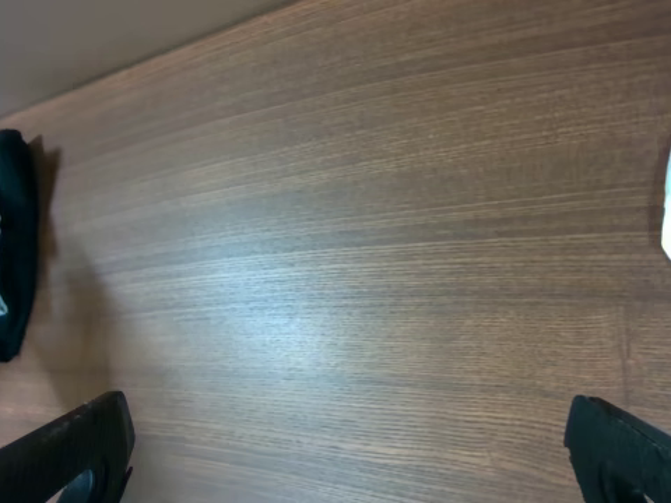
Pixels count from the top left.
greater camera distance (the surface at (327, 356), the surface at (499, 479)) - The surface at (327, 356)
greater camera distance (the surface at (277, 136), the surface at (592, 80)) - The surface at (277, 136)
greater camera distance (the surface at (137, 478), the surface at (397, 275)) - The surface at (137, 478)
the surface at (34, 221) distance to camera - 540mm
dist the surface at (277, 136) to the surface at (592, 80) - 245mm
